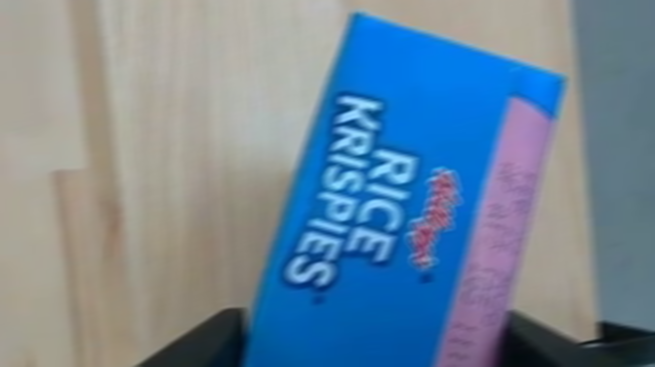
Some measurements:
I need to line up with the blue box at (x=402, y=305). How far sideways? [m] right 0.003 meters
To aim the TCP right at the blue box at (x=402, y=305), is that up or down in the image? up
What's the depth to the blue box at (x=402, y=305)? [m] 0.094 meters
